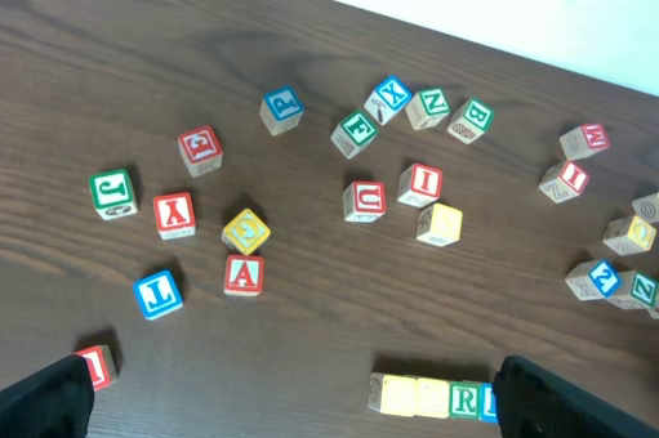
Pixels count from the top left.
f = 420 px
[request] Someone wants to drag the plain yellow-faced cube @ (440, 218) to the blue block @ (154, 289). Do they drag it right or left in the picture?
[reply] left
[request] How do I get the yellow block @ (432, 388) to the location of the blue block @ (154, 289)? Answer in camera directions: left/right, up/down, forward/back. Use centimetres.
[reply] left 22.8 cm / up 8.8 cm / back 2.6 cm
[request] Is the width of the blue block @ (154, 289) shorter than 7 cm?
[reply] yes
[request] vertically in the picture, does the plain yellow-faced cube @ (440, 218) go down or up to reach the yellow block @ (432, 388)?
[reply] down
